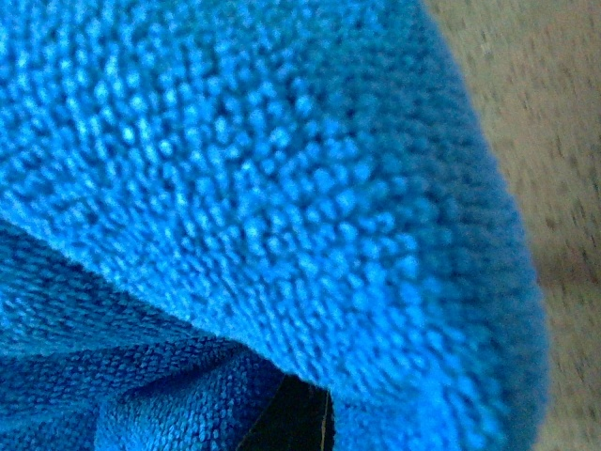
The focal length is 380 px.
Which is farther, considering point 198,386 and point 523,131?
point 523,131

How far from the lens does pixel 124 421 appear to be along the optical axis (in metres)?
0.088

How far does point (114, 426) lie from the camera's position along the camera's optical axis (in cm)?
9.0

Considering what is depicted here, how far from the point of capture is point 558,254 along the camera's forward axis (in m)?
0.126

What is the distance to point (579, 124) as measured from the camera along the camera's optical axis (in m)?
0.130

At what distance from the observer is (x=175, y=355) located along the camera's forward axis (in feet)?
0.286

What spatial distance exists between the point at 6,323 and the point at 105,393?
37 mm

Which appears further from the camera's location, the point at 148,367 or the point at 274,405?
the point at 148,367

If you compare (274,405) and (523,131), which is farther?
(523,131)

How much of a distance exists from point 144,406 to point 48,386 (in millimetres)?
21

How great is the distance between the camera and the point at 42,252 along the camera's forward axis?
0.060 meters

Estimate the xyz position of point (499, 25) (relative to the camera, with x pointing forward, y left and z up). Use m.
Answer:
(0.134, -0.072, 0.074)

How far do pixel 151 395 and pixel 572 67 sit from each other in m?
0.169

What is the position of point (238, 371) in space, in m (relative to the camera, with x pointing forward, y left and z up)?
(0.077, 0.013, -0.029)

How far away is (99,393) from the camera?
88 mm

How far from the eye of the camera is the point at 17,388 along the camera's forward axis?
0.258 ft

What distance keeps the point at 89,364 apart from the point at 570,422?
0.473ft

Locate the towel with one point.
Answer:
[245, 217]
